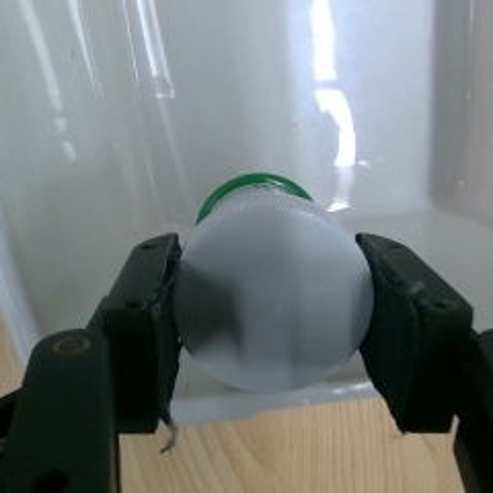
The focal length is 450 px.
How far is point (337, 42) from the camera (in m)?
0.199
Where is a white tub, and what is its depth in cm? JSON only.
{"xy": [461, 118], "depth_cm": 20.9}
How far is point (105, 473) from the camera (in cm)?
4.8
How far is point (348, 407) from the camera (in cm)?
26.0
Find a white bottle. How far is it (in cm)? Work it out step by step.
Location: (272, 286)
Endpoints: (201, 362), (334, 219)
Apparent size = sqrt((334 - 201)**2 + (362 - 219)**2) = 195 px
Physical size ~ 3.9 cm
Distance from the camera = focal length * physical size / apparent size = 450 * 3.9 / 195 = 9.0 cm
